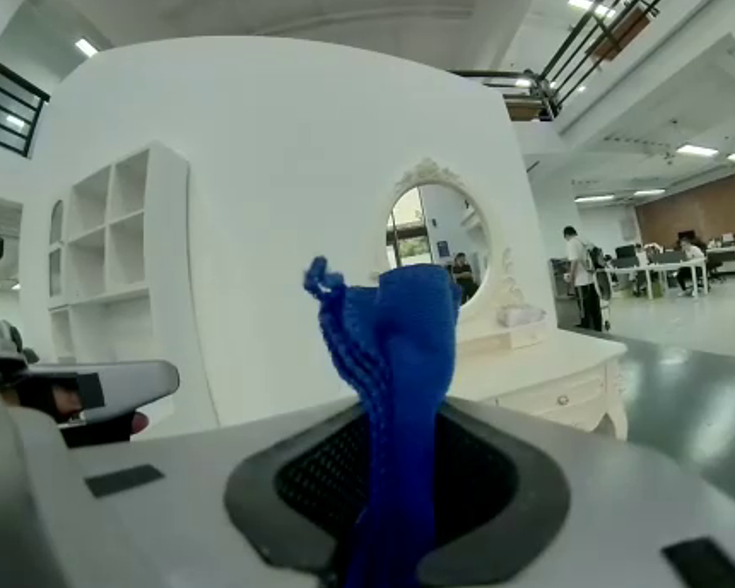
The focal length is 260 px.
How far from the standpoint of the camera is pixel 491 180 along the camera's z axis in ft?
3.242

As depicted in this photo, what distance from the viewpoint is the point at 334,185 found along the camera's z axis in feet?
3.373

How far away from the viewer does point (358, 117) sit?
1017 millimetres

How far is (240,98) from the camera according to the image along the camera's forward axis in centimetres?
106.4

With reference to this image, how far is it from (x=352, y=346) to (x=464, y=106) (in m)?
1.364

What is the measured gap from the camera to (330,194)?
3.381 feet

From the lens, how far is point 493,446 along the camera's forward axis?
6.1 centimetres

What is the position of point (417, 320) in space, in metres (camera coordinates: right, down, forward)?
(0.018, 0.010, 0.090)

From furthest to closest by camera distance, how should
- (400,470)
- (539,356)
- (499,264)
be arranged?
(499,264), (539,356), (400,470)

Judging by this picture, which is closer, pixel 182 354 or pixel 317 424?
pixel 317 424

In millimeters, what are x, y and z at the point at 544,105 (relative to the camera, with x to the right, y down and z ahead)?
(2285, -2479, 2356)

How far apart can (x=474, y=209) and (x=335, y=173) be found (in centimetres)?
61.5

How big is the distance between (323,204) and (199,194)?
2.100ft

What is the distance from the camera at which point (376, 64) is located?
1.014m

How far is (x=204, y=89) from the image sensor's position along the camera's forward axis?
3.534 ft

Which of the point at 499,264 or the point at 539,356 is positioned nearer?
the point at 539,356

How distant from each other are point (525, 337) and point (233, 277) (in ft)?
4.027

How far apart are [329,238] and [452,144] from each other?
0.693m

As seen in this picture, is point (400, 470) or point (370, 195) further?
point (370, 195)

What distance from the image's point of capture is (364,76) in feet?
3.335

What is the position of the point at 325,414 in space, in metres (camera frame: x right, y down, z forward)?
(-0.016, 0.044, 0.092)

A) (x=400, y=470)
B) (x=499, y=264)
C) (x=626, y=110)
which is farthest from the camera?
(x=626, y=110)

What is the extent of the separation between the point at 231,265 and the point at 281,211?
0.324 meters
